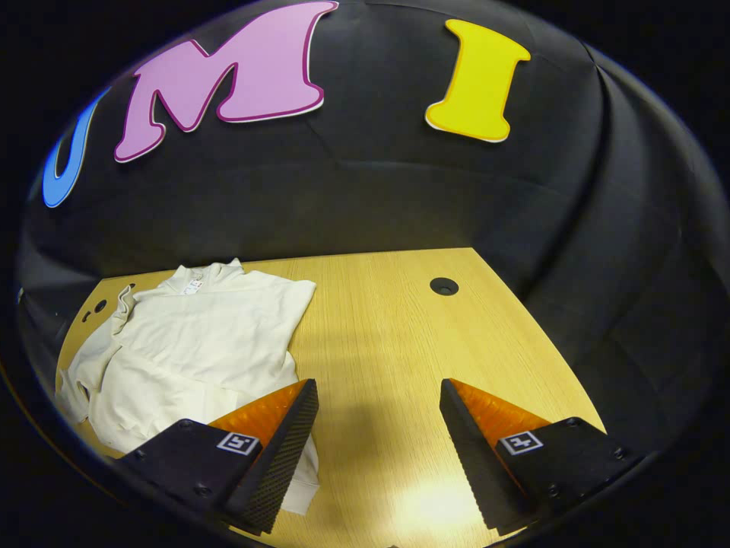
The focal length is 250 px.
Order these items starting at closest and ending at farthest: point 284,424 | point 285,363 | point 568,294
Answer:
point 284,424
point 285,363
point 568,294

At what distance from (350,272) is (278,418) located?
37.8cm

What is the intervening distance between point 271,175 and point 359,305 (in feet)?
0.91

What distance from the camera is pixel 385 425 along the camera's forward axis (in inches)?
8.76

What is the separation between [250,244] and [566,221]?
718 mm

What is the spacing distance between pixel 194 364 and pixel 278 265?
0.28 meters

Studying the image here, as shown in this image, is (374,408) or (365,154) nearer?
(374,408)

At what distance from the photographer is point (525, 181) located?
0.40 m

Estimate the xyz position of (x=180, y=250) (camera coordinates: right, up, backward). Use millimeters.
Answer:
(-402, 60, -418)

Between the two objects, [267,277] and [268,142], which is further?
[267,277]

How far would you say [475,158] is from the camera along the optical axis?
14.19 inches

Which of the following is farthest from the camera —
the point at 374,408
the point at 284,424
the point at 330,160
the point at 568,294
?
the point at 568,294

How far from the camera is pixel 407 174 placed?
0.38m

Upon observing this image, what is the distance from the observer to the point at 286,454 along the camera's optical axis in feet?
0.24

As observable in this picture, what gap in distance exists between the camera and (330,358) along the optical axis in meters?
0.30

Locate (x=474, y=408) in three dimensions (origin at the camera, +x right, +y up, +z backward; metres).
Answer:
(0.055, -0.076, -0.096)

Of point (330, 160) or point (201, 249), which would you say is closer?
point (330, 160)

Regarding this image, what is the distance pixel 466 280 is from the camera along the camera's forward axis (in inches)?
17.07

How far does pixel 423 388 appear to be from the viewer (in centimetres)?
26.1

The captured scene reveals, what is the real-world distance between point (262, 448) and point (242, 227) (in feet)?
1.42

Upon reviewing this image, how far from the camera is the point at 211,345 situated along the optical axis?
0.951ft

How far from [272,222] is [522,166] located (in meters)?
0.51

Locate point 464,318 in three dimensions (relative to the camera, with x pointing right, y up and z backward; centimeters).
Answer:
(15.5, -7.9, -35.4)
